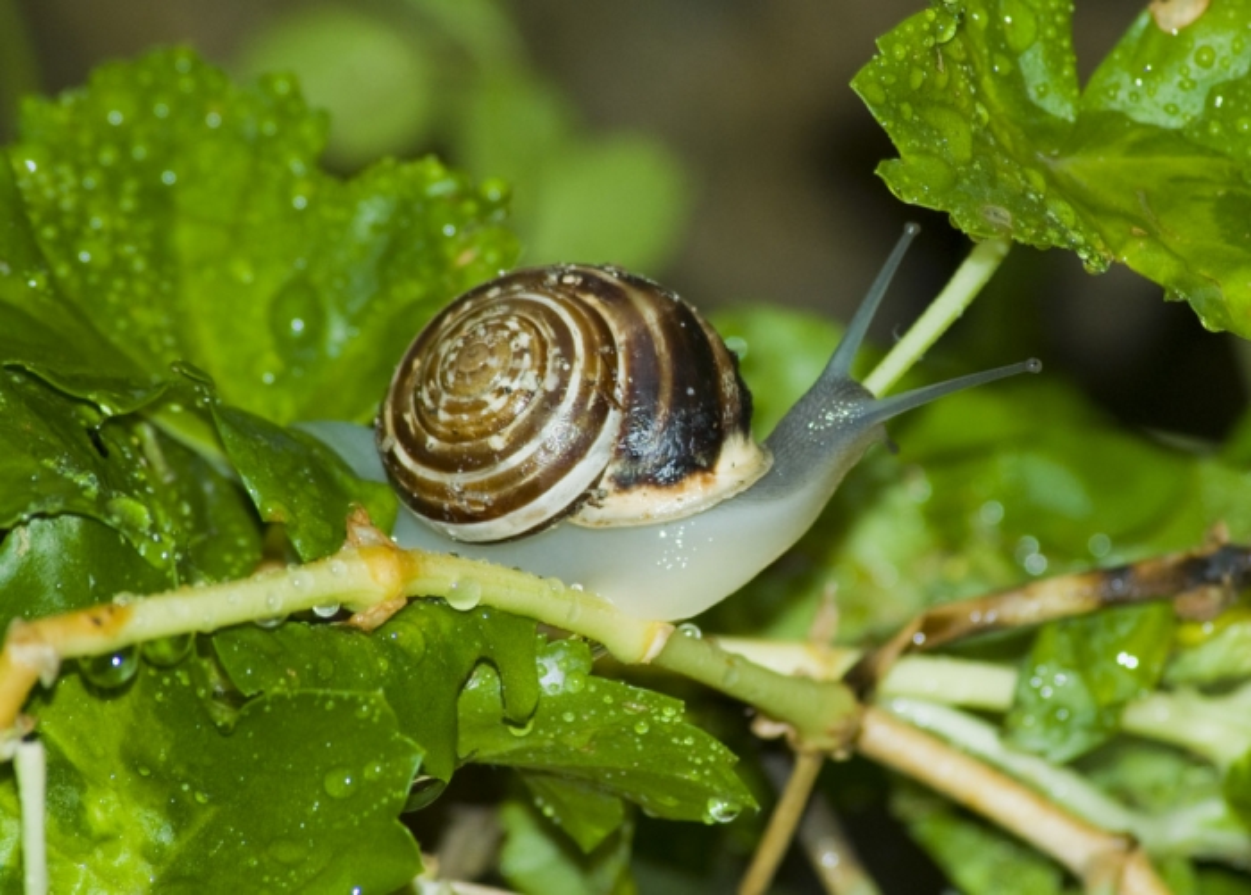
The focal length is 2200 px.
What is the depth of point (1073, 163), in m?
0.122
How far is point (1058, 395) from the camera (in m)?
0.158
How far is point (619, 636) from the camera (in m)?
0.108
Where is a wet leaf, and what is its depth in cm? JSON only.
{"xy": [240, 236], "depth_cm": 13.0}
